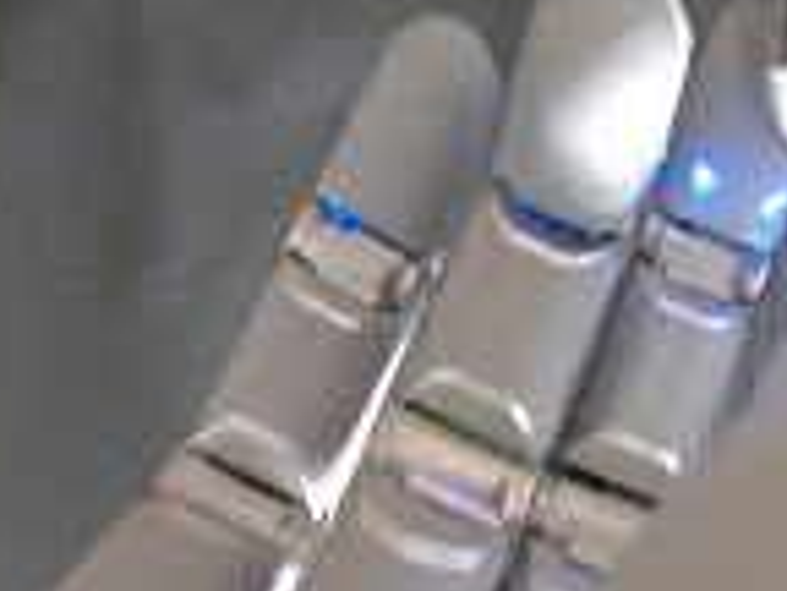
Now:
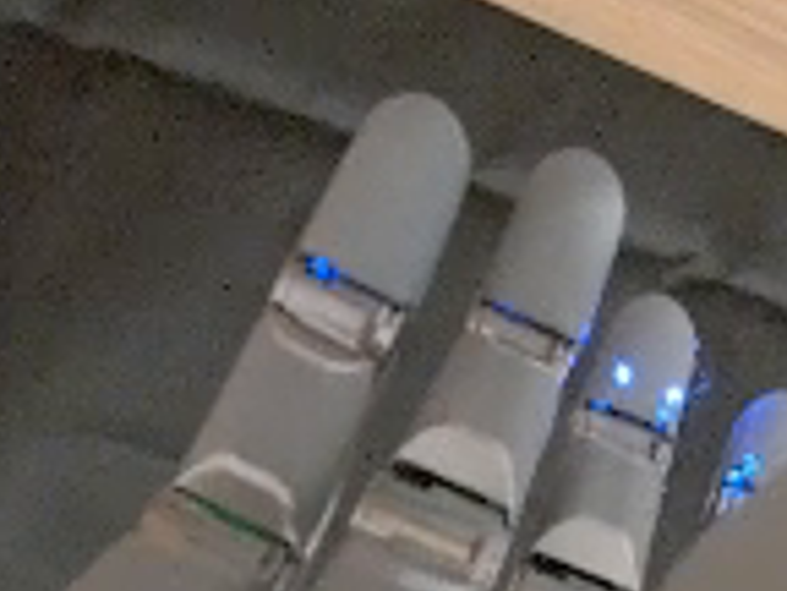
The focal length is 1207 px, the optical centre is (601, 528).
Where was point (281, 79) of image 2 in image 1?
out of view
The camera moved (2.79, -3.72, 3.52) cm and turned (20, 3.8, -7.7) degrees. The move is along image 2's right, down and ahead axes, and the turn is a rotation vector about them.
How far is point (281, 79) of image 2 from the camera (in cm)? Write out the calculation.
Match in image 1: out of view, so can't triangulate
Depth: about 34.5 cm
